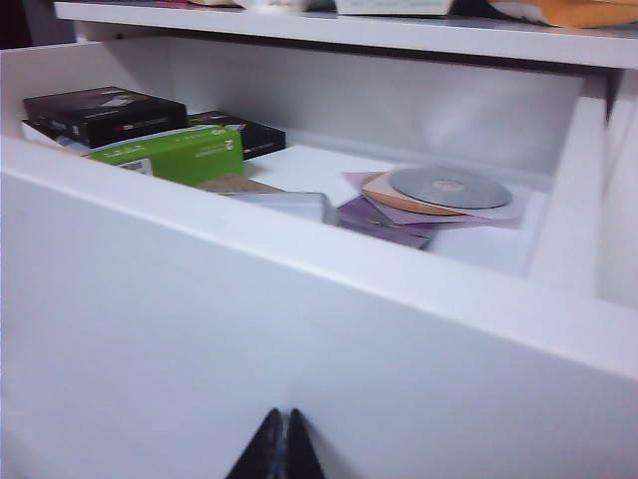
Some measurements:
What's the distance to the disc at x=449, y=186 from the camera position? 0.432 m
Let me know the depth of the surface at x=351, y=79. 0.492 m
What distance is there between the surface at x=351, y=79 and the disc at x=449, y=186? 0.163 m
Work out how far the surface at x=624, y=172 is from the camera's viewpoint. 0.325 m
